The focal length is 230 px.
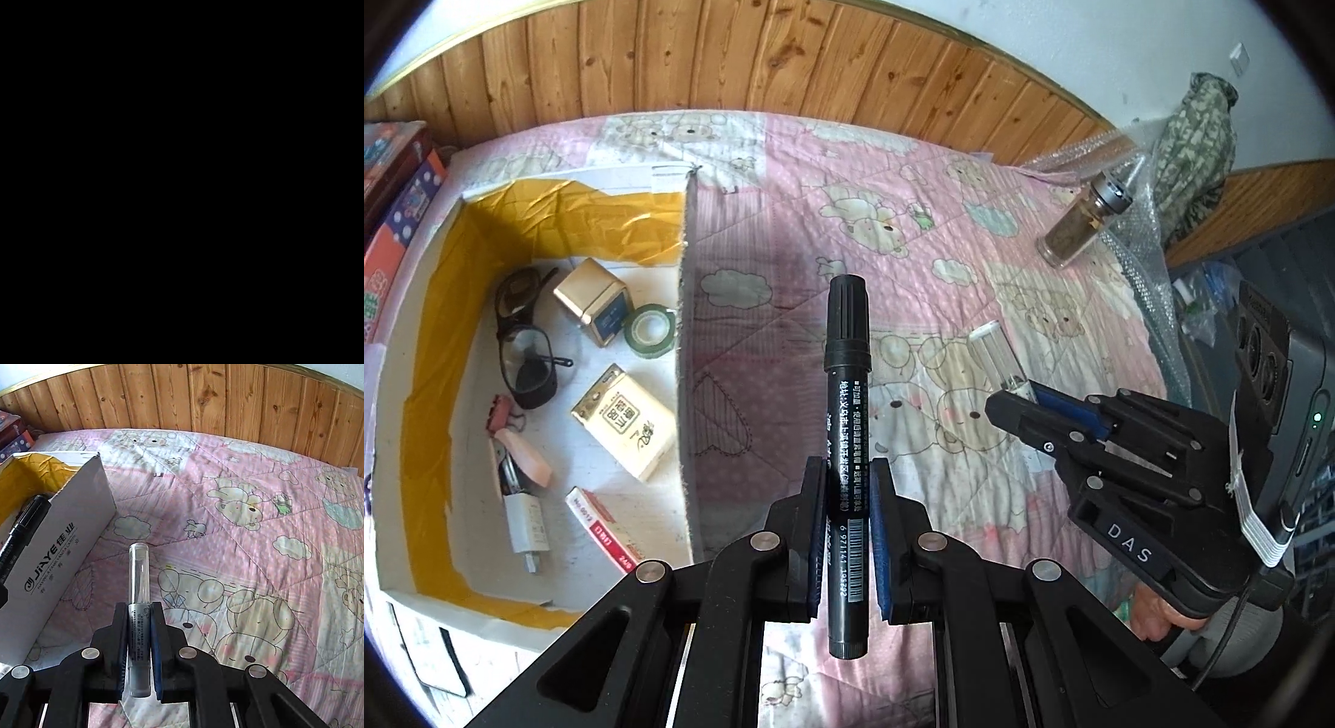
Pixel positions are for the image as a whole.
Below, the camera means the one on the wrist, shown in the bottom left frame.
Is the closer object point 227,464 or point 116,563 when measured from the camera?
point 116,563

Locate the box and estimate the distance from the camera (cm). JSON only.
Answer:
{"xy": [62, 566], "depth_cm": 26.8}

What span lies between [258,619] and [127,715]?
0.191m

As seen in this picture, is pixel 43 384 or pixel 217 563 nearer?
pixel 217 563

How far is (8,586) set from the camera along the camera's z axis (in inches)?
7.13

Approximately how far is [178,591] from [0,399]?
961 millimetres

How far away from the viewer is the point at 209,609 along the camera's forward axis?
275 mm

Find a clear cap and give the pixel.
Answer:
[139, 579]

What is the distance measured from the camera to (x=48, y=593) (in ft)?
0.824

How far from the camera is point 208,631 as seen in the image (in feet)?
0.851

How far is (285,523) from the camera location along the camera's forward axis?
1.190 feet

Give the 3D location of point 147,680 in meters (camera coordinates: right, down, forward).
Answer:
(-0.015, 0.067, 0.098)

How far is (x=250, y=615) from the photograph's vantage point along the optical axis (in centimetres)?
27.1

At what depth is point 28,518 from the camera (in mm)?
121

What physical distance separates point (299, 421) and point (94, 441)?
54.7 cm

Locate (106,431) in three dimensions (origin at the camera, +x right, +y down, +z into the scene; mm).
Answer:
(-207, -344, 589)

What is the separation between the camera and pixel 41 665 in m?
0.220

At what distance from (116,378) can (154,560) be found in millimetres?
511

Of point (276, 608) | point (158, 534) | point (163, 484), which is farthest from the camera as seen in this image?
point (163, 484)
